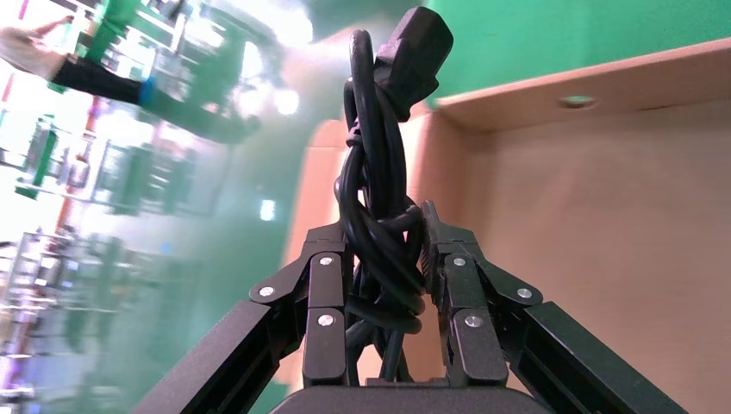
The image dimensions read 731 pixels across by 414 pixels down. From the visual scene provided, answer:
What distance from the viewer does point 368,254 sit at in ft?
0.436

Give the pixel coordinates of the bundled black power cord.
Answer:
(379, 216)

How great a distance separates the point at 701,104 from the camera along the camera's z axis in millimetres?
252

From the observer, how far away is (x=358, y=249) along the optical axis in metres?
0.133

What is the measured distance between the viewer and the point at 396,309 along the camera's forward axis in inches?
5.72

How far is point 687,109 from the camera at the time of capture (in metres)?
0.256

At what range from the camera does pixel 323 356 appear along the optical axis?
8.6 centimetres

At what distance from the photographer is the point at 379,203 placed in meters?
0.146

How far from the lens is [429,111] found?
0.345m
